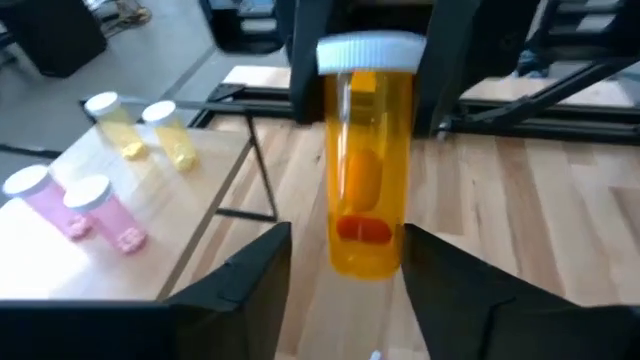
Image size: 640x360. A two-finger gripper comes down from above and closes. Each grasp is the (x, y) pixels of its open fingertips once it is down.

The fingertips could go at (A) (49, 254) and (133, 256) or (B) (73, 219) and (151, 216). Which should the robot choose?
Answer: B

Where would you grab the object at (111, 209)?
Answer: [[79, 241], [143, 195]]

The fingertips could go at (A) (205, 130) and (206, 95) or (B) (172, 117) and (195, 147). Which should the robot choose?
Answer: B

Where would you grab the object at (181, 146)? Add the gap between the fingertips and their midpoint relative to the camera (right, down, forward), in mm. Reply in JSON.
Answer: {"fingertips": [[152, 157], [188, 118]], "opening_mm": 55, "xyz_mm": [-136, -41, 290]}

